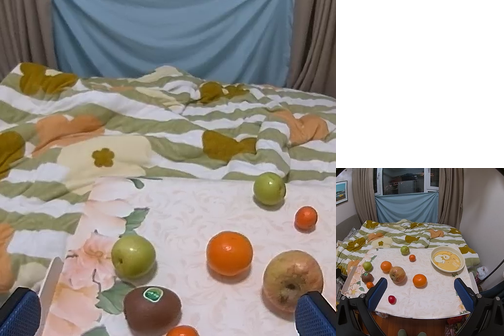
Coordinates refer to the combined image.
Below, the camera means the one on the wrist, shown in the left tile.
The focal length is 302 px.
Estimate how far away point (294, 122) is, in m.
1.00
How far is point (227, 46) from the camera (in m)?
1.46
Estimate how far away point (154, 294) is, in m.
0.32
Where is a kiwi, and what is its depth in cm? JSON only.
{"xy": [152, 310], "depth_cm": 30.4}
